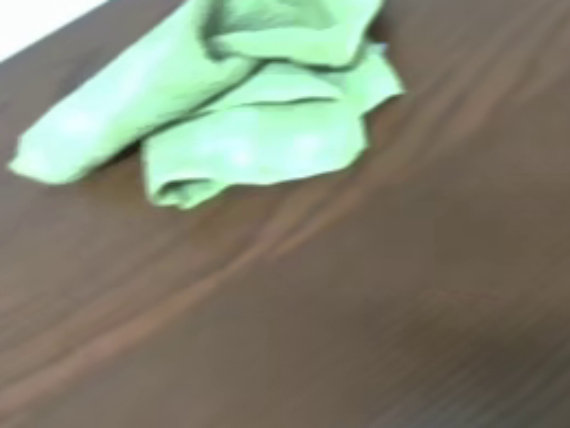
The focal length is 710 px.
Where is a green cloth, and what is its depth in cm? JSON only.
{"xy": [244, 88], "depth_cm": 42.4}
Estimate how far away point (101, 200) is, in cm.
43.7
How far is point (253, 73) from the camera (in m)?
0.427
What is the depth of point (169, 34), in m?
0.415
